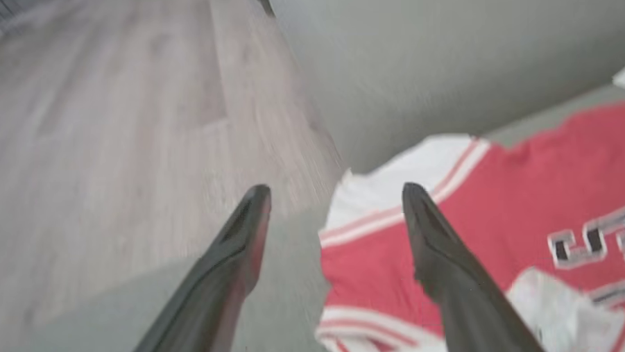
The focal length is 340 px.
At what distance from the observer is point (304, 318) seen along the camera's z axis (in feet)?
0.743

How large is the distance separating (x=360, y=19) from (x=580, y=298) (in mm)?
476

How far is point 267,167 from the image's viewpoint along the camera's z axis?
0.872 metres

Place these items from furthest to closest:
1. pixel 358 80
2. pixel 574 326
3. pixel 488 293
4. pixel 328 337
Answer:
pixel 358 80, pixel 328 337, pixel 574 326, pixel 488 293

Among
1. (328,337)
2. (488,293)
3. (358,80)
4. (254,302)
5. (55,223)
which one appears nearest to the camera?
(488,293)

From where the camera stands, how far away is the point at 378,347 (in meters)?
0.200

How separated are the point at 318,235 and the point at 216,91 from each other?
1.010 m

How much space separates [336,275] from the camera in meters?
0.233

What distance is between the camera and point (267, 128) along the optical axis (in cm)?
97.5

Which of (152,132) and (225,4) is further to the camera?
(225,4)

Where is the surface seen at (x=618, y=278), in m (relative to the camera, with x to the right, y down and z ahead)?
(0.176, 0.059, 0.180)

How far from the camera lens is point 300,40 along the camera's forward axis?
73.1 centimetres

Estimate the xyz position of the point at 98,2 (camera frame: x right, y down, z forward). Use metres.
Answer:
(-1.465, -1.188, 2.325)

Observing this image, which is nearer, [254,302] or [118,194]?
[254,302]

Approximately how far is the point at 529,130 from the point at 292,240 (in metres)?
0.245

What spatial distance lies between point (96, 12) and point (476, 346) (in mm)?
2752

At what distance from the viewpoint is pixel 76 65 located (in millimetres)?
1636

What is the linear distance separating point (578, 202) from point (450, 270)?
0.213 m

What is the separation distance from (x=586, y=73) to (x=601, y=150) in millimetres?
230

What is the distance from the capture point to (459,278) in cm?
7.1

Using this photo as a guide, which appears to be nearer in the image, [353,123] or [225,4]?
[353,123]

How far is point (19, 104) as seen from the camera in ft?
4.916

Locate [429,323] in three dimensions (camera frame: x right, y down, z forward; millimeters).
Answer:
(69, 87, 198)
